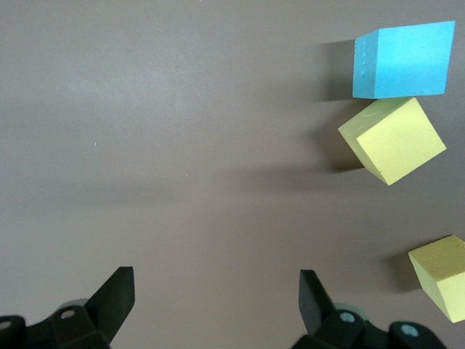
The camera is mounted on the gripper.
1. In the camera image, with column numbers increasing rightward, does the yellow block at (393,137) have a larger or smaller column number than the gripper? Answer in JSON.
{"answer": "larger"}
2. If this image were displayed mirrored, would the yellow block at (393,137) show up on the right or left half? Answer in JSON.
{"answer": "left"}
3. Treating the image as a 2D array with row 0 at the bottom, is the yellow block at (393,137) in a lower-numbered row than the blue block at (399,61)? Answer in JSON.
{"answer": "yes"}
